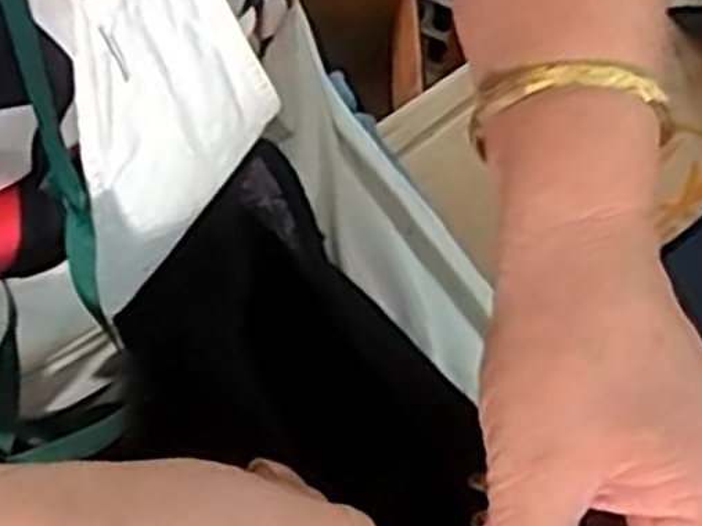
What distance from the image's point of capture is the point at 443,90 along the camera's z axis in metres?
0.666

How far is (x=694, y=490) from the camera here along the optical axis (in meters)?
0.268

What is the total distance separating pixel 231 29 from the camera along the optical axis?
27.2 centimetres

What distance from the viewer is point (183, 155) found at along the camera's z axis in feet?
0.972

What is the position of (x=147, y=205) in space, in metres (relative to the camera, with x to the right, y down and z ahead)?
(-0.059, -0.016, 0.308)

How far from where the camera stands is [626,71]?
304 millimetres

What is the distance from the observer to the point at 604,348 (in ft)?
0.914

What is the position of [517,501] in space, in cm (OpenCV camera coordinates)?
(4.4, 6.3, 27.7)

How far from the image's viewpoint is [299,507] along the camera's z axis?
0.284 m

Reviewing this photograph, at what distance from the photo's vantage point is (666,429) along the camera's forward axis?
271 millimetres

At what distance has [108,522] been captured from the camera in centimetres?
26.7

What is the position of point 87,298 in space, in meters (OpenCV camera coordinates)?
(-0.075, 0.010, 0.299)
